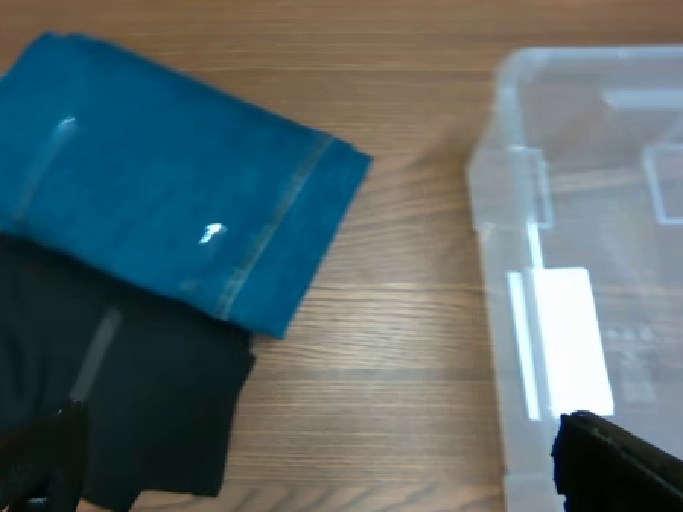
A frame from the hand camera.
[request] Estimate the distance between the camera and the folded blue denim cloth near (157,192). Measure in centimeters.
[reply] 38.2 cm
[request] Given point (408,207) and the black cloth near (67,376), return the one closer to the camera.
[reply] The black cloth near (67,376)
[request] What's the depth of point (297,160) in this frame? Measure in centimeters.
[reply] 40.5 cm
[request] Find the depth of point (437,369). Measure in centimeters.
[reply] 41.7 cm
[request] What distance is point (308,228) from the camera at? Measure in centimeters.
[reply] 39.4 cm
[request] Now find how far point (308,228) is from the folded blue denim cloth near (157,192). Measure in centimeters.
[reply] 12.1 cm
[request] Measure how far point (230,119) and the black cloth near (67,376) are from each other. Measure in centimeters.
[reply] 23.7 cm
